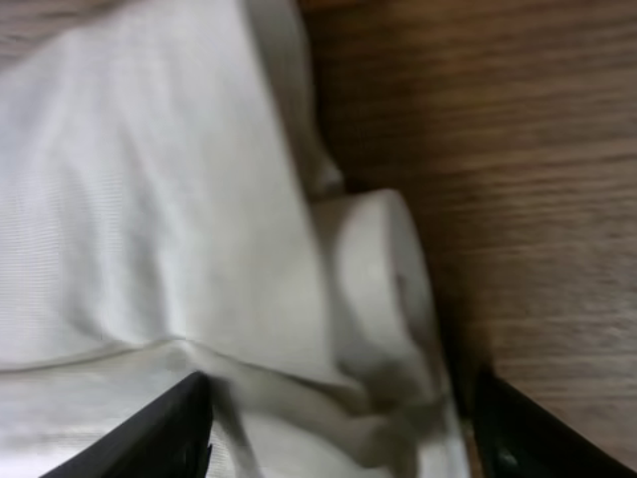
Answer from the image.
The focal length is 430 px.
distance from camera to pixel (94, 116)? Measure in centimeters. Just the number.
8.9

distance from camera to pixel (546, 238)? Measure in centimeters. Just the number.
7.9

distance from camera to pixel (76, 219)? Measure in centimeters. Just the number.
9.7

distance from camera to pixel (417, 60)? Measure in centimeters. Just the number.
7.4

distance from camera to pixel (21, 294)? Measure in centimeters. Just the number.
10.8

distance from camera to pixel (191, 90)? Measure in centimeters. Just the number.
8.2

